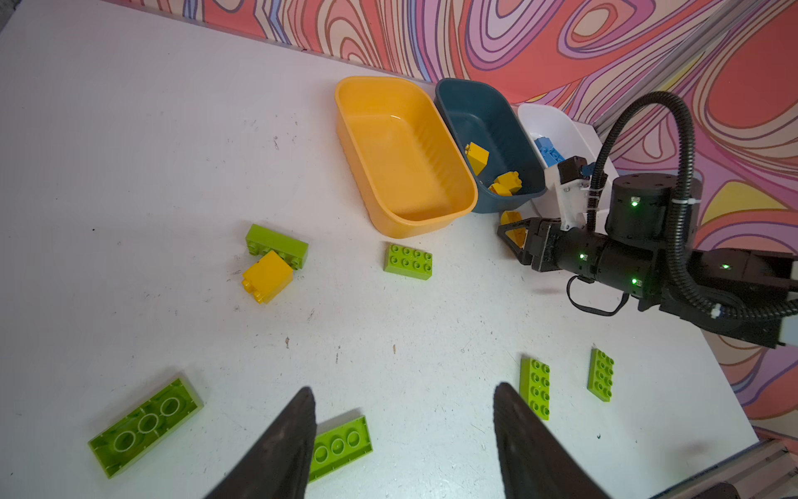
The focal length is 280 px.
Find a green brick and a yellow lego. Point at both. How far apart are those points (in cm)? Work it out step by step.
Green brick: at (120, 445), depth ≈ 21.9 cm
Yellow lego: at (267, 277), depth ≈ 29.4 cm
Gap across the image ≈ 14.0 cm
Depth gap = 29.4 − 21.9 = 7.5 cm
Straight-line distance = √(gap across the image² + depth gap²) = √(14.0² + 7.5²) = 15.9 cm
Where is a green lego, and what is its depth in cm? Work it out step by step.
Position in the image: (264, 240)
Opposite edges: (246, 236), (305, 258)
Size in the image = √((305 − 246)² + (258 − 236)²) = 63 px
True size ≈ 6.7 cm
Distance = focal length × true size / size in the image = 280 × 6.7 / 63 = 29.8 cm
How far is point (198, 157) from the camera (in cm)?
35.5
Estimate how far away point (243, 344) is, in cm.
29.0
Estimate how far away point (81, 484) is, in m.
0.22
